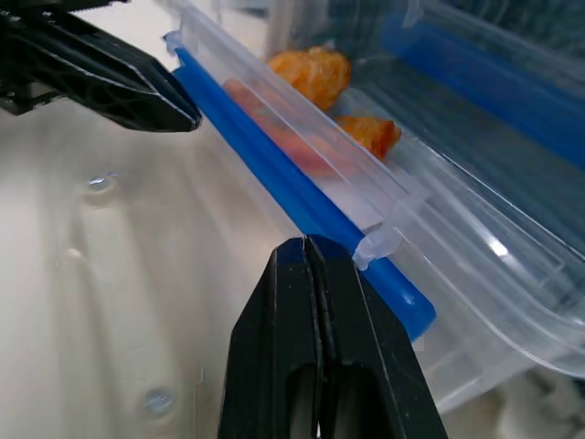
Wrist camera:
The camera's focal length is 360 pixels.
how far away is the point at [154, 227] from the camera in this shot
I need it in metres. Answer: 0.191 m
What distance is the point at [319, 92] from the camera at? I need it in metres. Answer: 0.204 m
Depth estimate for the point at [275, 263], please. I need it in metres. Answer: 0.078 m
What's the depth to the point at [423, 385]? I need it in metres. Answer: 0.058 m
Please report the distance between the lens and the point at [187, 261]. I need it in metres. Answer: 0.179 m
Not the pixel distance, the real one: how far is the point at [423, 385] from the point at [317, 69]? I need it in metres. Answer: 0.181 m
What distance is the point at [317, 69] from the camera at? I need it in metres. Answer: 0.201 m
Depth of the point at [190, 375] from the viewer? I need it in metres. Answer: 0.144 m
